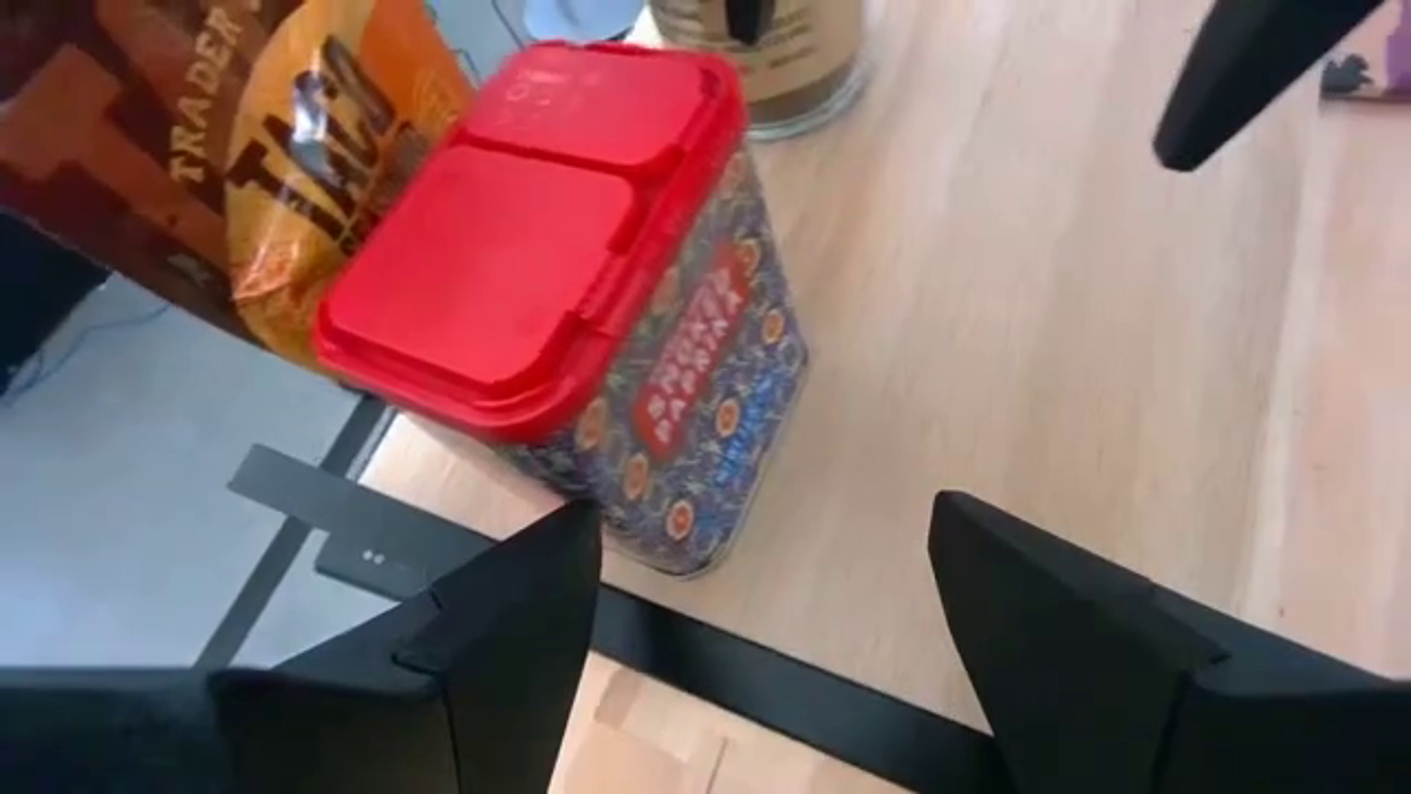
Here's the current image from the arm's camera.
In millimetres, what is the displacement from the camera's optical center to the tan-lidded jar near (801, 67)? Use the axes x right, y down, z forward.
(23, -86, 181)
